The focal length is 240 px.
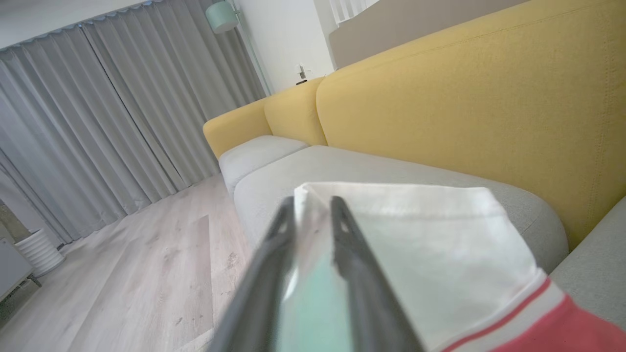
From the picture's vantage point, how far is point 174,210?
2351 mm

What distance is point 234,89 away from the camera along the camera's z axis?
3.046 metres

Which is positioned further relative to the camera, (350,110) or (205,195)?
(205,195)

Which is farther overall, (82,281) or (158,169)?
(158,169)

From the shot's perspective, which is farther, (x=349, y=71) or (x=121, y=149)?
(x=121, y=149)

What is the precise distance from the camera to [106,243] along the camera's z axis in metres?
2.163

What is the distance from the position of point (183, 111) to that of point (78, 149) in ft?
3.845

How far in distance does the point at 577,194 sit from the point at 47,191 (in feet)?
12.930

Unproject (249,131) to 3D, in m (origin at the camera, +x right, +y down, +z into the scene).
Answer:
(-0.644, -0.555, 2.392)

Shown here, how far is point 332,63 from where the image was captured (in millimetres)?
1521

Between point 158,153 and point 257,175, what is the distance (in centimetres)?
233.0

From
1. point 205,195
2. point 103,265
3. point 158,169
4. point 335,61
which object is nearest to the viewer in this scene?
point 335,61

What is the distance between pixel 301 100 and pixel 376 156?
730mm

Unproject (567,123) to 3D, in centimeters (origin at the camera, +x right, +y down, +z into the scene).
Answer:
(46.3, -11.7, 41.4)

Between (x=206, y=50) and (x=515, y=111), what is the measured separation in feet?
10.617

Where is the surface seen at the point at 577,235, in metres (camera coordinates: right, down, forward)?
(0.546, 0.101, 0.466)

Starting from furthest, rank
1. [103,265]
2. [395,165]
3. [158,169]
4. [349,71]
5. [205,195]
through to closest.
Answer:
[158,169], [205,195], [103,265], [349,71], [395,165]

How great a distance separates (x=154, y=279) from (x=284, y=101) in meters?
1.386

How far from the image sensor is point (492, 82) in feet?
1.630

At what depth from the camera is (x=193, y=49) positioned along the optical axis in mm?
2746

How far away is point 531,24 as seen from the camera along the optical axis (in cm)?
42.5

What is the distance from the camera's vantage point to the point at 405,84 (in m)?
0.709

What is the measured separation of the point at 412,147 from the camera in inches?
30.81
